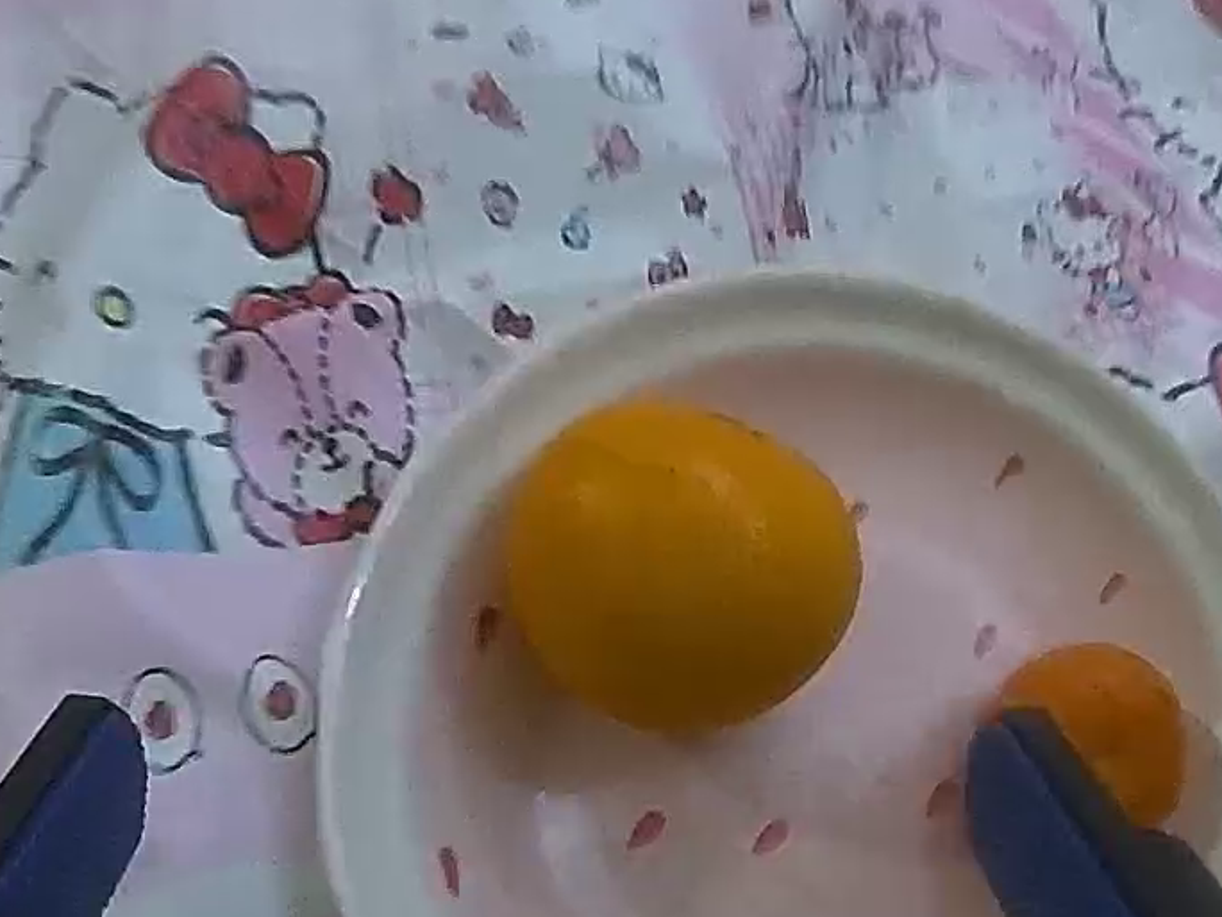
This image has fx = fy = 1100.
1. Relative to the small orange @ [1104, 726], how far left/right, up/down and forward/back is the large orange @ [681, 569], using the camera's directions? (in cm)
left: 8.2 centimetres, up: 3.3 centimetres, back: 0.6 centimetres
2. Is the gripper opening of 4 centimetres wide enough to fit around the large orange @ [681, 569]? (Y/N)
N
